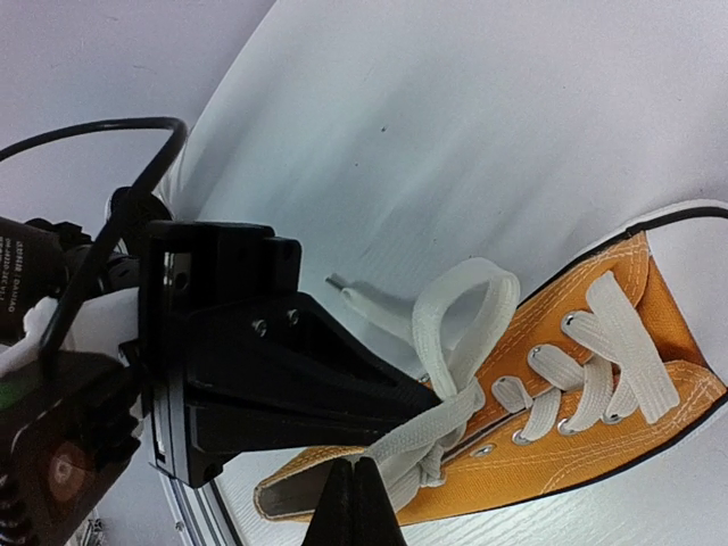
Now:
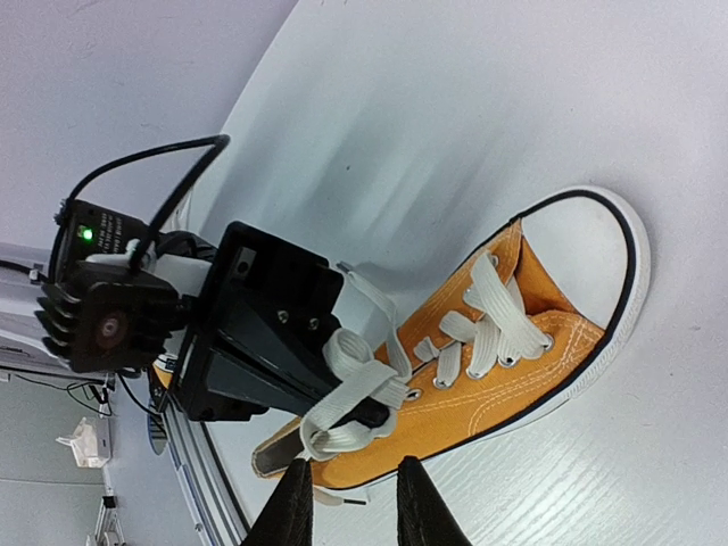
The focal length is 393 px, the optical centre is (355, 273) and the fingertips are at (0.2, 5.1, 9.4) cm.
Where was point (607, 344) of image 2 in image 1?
[723, 403]
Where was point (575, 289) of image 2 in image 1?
[708, 336]
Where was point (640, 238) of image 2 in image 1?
out of view
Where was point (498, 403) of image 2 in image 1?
[588, 463]
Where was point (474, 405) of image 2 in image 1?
[557, 464]
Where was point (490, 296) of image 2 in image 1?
[618, 336]
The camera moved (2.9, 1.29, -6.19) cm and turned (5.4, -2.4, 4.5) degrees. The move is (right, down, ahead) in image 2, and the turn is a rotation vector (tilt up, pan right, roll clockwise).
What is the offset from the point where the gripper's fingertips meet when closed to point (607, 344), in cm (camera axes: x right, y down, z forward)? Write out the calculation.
Match in image 1: (723, 403)
Lens distortion: too large to triangulate
Depth ≈ 14.1 cm
Right of the camera ≈ 10.7 cm
Down from the camera ≈ 3.0 cm
From the fingertips = (right, down, depth) − fingertips = (10.7, 3.0, 14.1) − (0.2, 5.1, 9.4) = (10.5, -2.1, 4.7) cm
Would the fingertips close on that exact spot? no
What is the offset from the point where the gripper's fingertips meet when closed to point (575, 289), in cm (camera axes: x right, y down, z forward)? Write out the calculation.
Match in image 1: (708, 336)
Lens distortion: too large to triangulate
Depth ≈ 14.7 cm
Right of the camera ≈ 9.2 cm
Down from the camera ≈ 0.7 cm
From the fingertips = (right, down, depth) − fingertips = (9.2, 0.7, 14.7) − (0.2, 5.1, 9.4) = (9.0, -4.4, 5.3) cm
Would the fingertips close on that exact spot? no
